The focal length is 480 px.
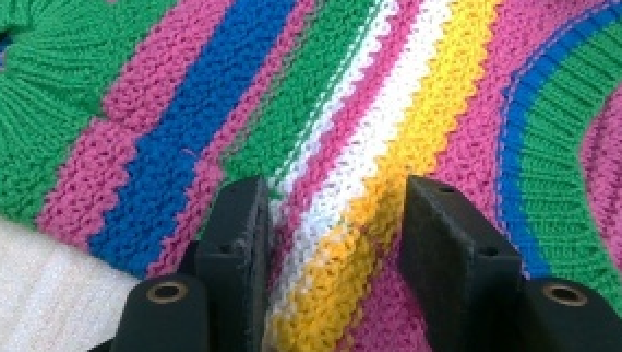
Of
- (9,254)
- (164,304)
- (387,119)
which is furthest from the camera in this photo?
(387,119)

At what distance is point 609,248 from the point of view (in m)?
0.117

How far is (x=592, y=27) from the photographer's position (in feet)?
0.497

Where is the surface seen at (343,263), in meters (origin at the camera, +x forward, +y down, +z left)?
(0.116, 0.021, -0.008)

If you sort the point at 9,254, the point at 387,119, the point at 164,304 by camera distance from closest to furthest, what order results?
the point at 164,304, the point at 9,254, the point at 387,119

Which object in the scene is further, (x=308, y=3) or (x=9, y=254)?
(x=308, y=3)

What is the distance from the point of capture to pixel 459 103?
0.137 meters

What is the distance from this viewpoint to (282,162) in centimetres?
12.4

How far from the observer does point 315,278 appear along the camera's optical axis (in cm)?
11.2

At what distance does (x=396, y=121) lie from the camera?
0.132 metres

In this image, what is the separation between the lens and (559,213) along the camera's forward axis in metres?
0.117

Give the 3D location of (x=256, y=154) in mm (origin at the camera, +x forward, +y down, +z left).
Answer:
(124, -6, 14)

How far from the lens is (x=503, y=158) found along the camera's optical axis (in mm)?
120

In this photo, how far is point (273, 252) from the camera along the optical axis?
4.47 inches

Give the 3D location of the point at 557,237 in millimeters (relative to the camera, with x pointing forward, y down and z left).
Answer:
(114, 15, -59)

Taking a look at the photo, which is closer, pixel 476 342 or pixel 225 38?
pixel 476 342

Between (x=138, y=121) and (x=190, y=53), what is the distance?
2.4 centimetres

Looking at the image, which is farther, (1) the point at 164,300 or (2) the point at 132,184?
(2) the point at 132,184

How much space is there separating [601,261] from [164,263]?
10.1 centimetres

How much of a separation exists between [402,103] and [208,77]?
0.054 metres

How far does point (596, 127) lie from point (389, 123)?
6.3 cm

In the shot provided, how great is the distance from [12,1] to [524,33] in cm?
14.7

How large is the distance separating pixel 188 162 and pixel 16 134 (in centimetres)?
4.2
